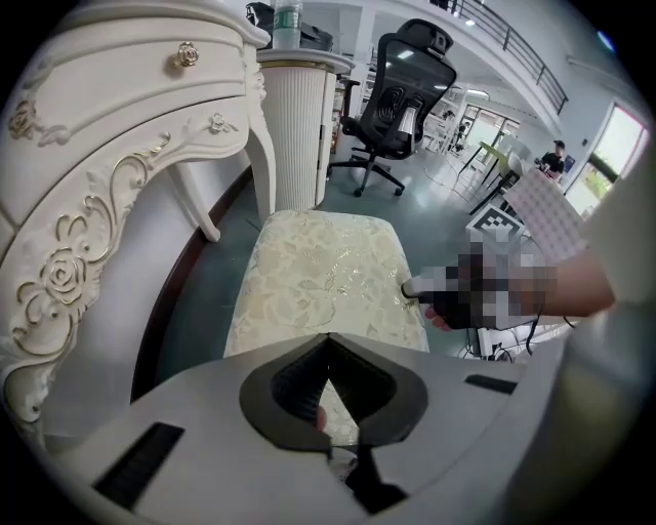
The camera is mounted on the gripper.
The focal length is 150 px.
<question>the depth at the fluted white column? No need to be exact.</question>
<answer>Estimated at 0.5 meters.</answer>
